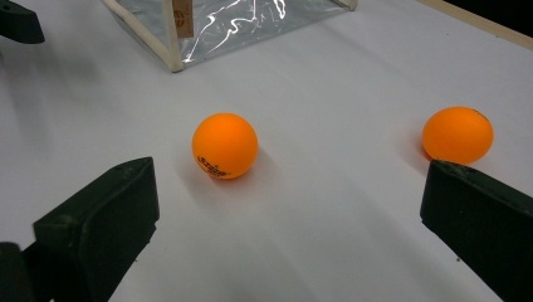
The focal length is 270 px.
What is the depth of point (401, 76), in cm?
26.2
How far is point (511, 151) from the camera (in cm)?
20.6
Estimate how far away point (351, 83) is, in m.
0.250
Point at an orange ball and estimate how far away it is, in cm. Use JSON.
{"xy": [224, 137], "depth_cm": 15.2}
